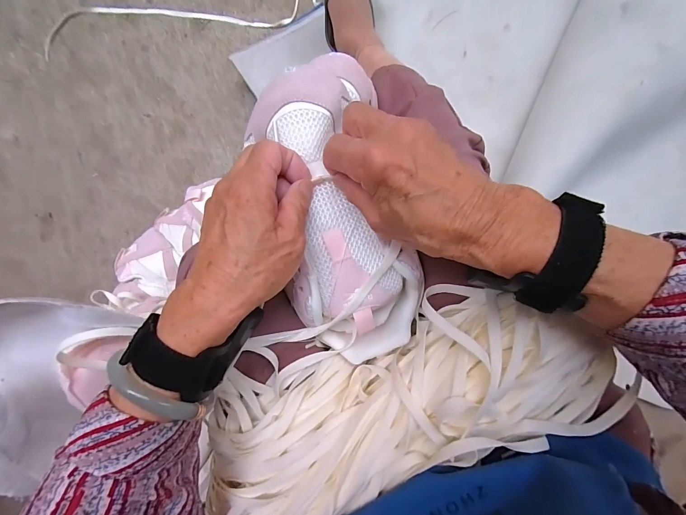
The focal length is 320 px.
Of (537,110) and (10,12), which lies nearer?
(537,110)

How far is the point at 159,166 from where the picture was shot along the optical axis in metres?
0.666

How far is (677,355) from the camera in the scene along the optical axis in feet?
0.508

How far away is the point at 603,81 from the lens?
1.686 feet

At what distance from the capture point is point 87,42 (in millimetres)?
674

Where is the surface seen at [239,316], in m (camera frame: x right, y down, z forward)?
(-0.061, 0.035, 0.191)

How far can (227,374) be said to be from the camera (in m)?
0.266

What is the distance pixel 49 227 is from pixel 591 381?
0.972 meters

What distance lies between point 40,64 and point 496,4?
933 millimetres

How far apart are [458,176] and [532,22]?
60.2 cm

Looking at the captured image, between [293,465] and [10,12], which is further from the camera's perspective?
[10,12]

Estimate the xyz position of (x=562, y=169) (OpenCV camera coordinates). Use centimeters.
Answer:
(36.8, -14.7, 54.1)

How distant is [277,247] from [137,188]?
0.632m

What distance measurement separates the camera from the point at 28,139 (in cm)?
71.2

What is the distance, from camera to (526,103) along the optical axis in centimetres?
56.8

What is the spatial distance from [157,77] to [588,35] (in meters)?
0.797

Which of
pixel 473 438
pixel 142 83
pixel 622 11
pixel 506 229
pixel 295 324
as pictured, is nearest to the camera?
pixel 506 229

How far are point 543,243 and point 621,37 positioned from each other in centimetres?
58.5

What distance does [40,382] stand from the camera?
0.258m

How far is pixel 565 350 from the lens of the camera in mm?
221

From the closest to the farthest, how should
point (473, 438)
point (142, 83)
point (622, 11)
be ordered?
1. point (473, 438)
2. point (622, 11)
3. point (142, 83)

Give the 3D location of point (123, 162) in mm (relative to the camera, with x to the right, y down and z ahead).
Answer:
(-460, -199, 676)
